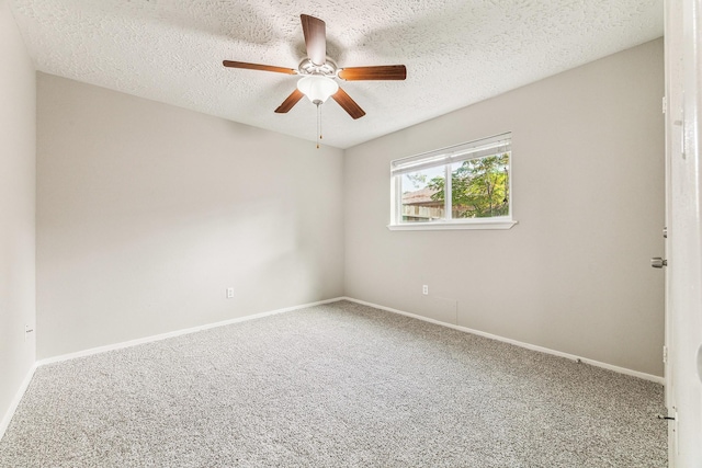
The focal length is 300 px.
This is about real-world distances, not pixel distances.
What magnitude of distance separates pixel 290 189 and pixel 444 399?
294cm

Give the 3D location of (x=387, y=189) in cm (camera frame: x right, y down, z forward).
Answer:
(47, -58, 380)

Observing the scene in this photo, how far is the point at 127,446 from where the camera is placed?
4.65ft

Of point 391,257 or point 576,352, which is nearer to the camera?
point 576,352

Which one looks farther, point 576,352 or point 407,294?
point 407,294

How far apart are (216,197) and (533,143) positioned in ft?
10.3

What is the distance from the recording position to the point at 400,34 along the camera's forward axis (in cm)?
192

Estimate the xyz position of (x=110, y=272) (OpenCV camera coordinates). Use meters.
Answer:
(-2.12, 0.34, 2.60)

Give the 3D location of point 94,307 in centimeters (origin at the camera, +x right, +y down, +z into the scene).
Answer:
(-219, 63, 253)

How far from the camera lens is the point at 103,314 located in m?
2.57

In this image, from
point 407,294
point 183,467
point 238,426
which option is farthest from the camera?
point 407,294

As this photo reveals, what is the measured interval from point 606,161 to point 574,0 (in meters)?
1.10

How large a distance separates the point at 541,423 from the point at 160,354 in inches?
108

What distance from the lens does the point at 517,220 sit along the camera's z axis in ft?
8.55

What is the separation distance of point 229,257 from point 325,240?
1.34 meters

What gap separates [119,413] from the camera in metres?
1.67

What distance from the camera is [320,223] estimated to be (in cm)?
418

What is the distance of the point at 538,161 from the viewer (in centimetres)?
249

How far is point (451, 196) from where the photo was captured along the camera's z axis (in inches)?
127

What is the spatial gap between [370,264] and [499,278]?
1725mm

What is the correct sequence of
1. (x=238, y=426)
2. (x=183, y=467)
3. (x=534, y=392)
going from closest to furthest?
(x=183, y=467)
(x=238, y=426)
(x=534, y=392)

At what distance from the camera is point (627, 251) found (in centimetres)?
206

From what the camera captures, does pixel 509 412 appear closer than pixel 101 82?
Yes
